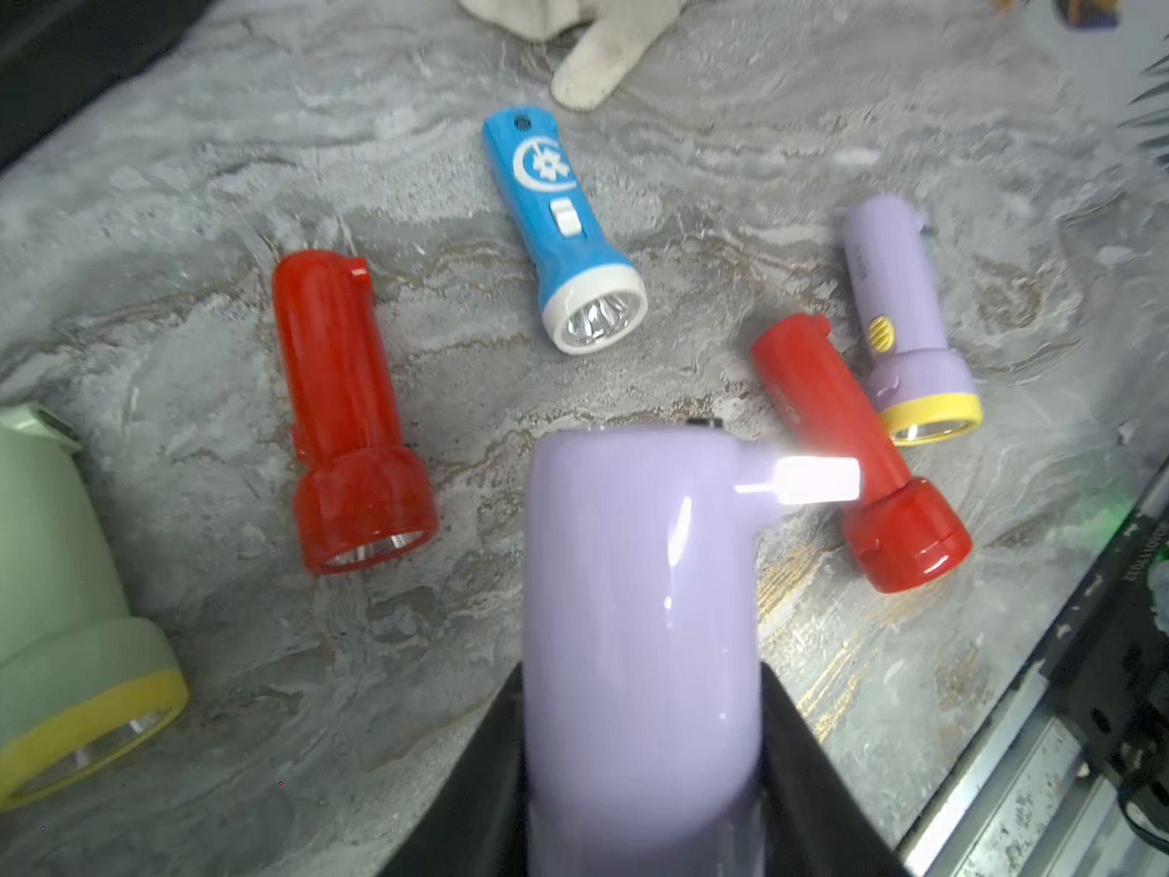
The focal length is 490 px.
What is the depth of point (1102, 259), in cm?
31.3
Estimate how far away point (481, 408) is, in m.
0.225
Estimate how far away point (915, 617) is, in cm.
23.1
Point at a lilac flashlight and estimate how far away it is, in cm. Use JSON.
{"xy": [923, 394], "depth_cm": 21.8}
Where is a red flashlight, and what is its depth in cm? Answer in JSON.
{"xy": [903, 531], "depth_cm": 20.0}
